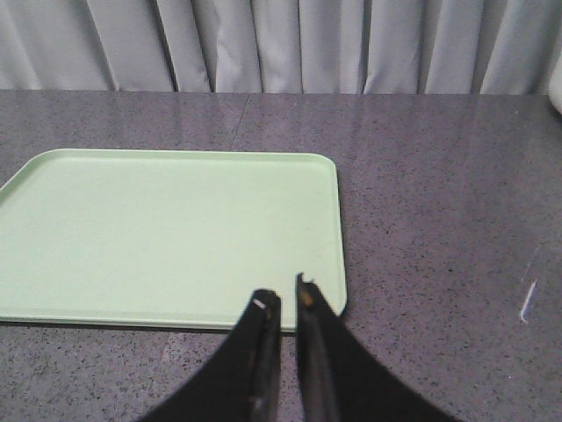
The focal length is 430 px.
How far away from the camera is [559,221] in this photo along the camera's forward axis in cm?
44.8

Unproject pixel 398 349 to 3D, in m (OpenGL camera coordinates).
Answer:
(0.090, -0.112, -0.328)

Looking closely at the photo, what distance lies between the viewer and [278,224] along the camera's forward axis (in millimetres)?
444

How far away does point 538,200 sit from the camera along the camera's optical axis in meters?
0.477

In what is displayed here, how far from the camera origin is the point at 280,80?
2.413 ft

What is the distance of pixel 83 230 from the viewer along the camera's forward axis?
1.446 ft

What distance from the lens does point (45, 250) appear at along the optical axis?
420 mm

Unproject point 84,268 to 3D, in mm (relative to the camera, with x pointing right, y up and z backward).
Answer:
(-177, -62, -399)

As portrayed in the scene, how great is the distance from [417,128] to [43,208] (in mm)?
492

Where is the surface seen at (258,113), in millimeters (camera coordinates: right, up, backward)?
(-30, 136, -675)

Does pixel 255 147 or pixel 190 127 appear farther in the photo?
pixel 190 127

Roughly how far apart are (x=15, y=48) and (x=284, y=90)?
0.463 metres

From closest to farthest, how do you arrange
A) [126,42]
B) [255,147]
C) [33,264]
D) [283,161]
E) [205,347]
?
[205,347] < [33,264] < [283,161] < [255,147] < [126,42]

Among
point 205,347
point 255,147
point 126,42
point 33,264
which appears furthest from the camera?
point 126,42

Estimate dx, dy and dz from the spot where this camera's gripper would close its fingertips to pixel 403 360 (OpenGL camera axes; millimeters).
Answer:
(89, -86, -204)

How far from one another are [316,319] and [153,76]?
0.731 m

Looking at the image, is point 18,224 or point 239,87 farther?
point 239,87

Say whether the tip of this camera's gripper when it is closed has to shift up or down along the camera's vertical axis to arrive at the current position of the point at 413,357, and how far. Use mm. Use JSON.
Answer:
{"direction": "down", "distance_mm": 84}

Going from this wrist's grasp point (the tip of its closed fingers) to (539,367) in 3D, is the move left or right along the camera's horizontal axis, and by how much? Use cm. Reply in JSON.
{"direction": "right", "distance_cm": 18.5}

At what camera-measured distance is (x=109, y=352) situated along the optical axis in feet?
1.087

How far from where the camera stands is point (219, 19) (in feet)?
2.257

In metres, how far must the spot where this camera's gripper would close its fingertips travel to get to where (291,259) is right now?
0.288

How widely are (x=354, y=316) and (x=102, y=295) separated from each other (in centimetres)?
21.4

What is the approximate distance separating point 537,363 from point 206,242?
0.290 m

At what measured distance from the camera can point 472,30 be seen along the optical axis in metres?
0.666

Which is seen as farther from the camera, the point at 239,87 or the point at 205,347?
the point at 239,87

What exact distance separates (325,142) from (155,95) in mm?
327
